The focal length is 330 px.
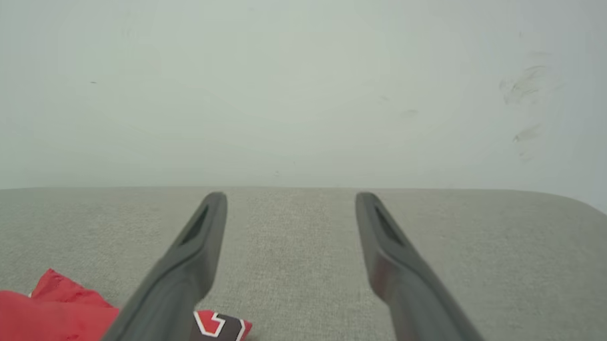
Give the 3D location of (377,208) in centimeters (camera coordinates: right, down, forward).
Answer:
(2.2, 1.1, 9.9)

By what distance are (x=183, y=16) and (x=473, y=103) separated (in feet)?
1.817

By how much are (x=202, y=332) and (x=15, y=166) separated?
0.890 m

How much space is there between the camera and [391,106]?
62.2 centimetres

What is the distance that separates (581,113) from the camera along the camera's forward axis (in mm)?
588

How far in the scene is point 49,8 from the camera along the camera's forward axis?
2.032ft

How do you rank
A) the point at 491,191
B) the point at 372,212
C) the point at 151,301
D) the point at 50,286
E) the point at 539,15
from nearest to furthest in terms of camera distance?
the point at 151,301 → the point at 372,212 → the point at 50,286 → the point at 491,191 → the point at 539,15

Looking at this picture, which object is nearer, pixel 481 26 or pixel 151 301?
pixel 151 301

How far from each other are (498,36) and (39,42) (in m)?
0.885

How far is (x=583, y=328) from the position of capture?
0.798 ft

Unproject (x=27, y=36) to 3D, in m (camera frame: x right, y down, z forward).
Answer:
(-0.579, -0.282, 0.646)

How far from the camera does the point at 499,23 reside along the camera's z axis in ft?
1.811

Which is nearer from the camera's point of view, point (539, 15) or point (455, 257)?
point (455, 257)

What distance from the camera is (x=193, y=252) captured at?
0.255 feet

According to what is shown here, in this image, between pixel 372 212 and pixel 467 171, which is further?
pixel 467 171

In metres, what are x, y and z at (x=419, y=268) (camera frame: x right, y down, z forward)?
(0.028, 0.023, 0.078)

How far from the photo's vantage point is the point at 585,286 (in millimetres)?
284

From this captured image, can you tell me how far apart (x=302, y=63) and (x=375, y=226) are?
56.1cm

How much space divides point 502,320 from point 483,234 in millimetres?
124

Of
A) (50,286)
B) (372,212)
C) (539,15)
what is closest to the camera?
(372,212)

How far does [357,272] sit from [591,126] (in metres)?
0.578

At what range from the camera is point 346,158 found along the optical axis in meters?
0.671

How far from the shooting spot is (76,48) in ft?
2.116
